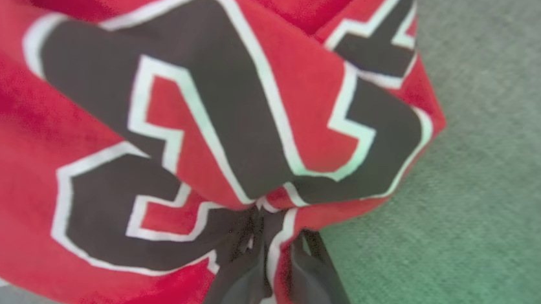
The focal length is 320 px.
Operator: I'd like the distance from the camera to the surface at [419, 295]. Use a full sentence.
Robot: From the viewpoint of this photo, the surface at [419, 295] is 9.2 centimetres away.
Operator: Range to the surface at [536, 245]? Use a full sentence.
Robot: The range from the camera to the surface at [536, 245] is 8.1 centimetres.
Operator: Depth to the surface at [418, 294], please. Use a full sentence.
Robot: From the viewpoint of this photo, the surface at [418, 294] is 9.2 centimetres away.
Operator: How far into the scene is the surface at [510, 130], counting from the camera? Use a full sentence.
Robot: The surface at [510, 130] appears at a camera distance of 7.9 centimetres.
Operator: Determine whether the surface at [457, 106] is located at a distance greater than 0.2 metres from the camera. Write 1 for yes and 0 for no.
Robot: 0
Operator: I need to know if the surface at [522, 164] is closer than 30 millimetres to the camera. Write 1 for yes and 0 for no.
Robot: 0
